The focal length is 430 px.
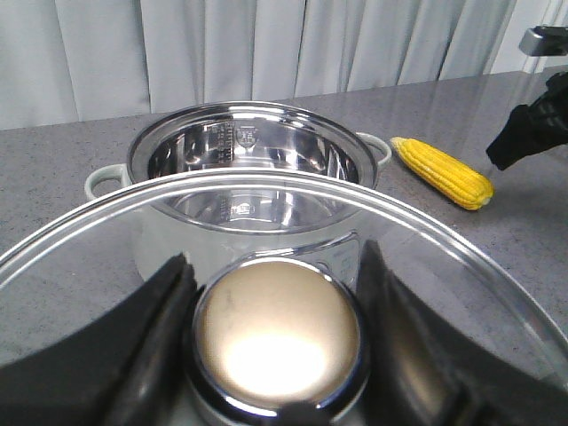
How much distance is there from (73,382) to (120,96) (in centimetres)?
72.4

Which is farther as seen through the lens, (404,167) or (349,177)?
(404,167)

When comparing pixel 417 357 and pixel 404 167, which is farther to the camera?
pixel 404 167

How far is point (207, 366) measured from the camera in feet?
0.29

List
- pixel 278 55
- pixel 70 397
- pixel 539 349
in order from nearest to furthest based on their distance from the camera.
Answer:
pixel 70 397 < pixel 539 349 < pixel 278 55

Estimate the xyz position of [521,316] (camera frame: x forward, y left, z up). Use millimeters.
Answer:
(159, -86, -45)

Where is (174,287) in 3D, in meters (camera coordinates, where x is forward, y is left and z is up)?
(0.099, 0.025, -0.021)

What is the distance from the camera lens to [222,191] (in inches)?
7.87

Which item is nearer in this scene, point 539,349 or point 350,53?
point 539,349

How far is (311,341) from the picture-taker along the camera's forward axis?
0.312 feet

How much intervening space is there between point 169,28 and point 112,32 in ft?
0.28

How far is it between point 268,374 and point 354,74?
88.9 centimetres

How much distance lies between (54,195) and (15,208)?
45 millimetres

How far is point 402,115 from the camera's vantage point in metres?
0.85

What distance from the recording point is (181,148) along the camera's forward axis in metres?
0.47

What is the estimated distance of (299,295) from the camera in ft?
0.34

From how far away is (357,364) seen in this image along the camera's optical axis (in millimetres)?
92

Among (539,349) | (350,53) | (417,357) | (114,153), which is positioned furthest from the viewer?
(350,53)

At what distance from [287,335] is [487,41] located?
112.6 cm

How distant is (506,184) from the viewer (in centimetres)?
67.4

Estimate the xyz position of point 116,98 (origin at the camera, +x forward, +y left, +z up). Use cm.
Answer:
(72.1, 27.7, 15.5)

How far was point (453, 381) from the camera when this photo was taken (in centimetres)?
7.0

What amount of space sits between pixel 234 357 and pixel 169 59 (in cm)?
70.0
